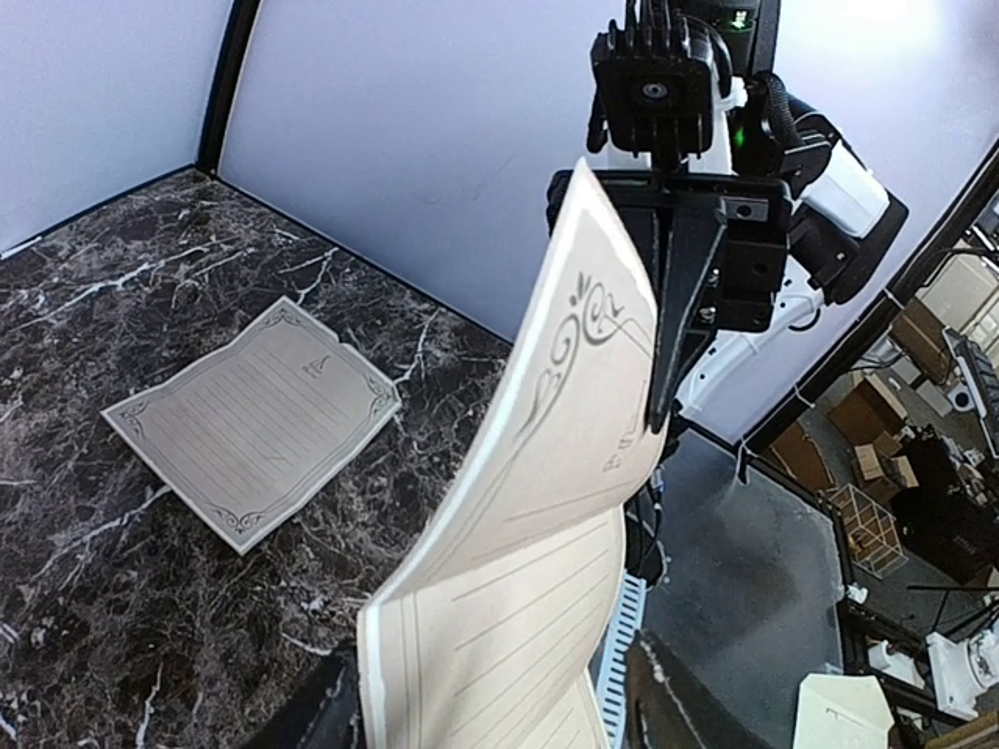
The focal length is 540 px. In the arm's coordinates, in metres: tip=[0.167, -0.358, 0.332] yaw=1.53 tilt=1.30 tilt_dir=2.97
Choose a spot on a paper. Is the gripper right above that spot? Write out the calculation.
Paper: pixel (244, 433)
Spot straight below the gripper: (477, 674)
Gap right in the image ≈ -0.107 m
Gap up in the image ≈ 0.281 m
Image right, in the arm's axes = (cos(yaw), sin(yaw)) = (cos(1.53), sin(1.53)) = (0.041, 0.999)
Image up, in the arm's axes = (-sin(yaw), cos(yaw)) = (-0.999, 0.041)
Move = gap right · image right + gap up · image up = -0.107 · (0.041, 0.999) + 0.281 · (-0.999, 0.041) = (-0.285, -0.095) m
New position = tip + move = (0.167, -0.358) + (-0.285, -0.095) = (-0.118, -0.453) m
Length of the move = √((-0.285)² + (-0.095)²) = 0.300 m
Lined up (within 0.02 m)? 0.300 ≥ 0.02, so no
